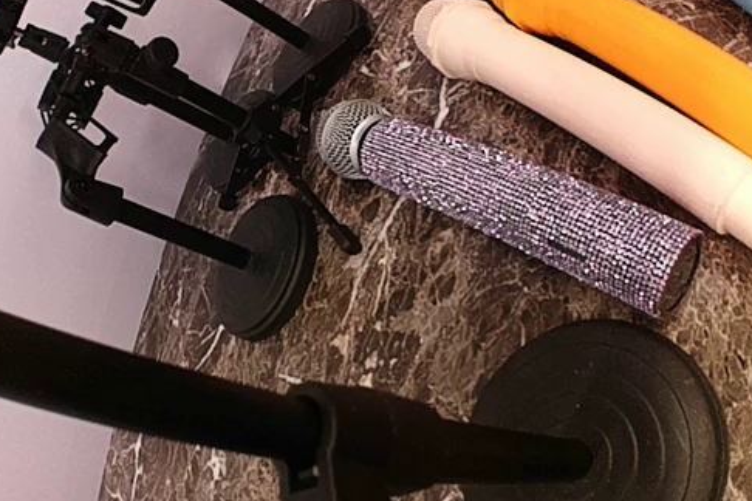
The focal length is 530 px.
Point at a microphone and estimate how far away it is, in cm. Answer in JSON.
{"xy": [607, 240], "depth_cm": 17.8}
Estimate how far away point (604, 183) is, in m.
0.22
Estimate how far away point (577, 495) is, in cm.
17.3
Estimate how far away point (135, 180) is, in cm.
57.7
